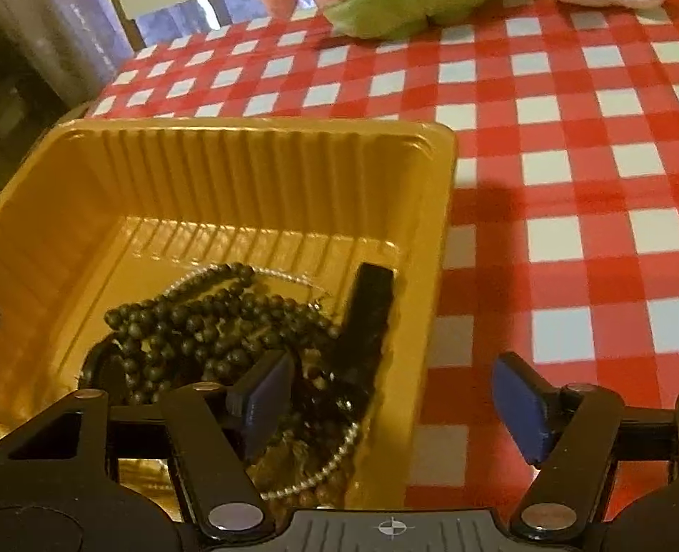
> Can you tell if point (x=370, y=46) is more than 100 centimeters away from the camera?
no
